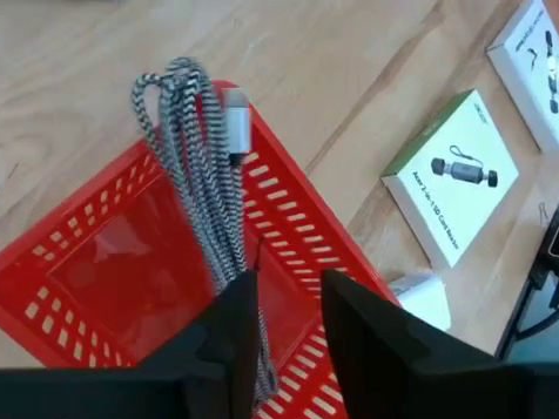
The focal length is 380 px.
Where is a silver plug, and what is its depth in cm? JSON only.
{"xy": [238, 117], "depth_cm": 13.7}
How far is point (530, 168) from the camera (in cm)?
34.4
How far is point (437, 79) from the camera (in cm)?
28.8
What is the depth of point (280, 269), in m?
0.208
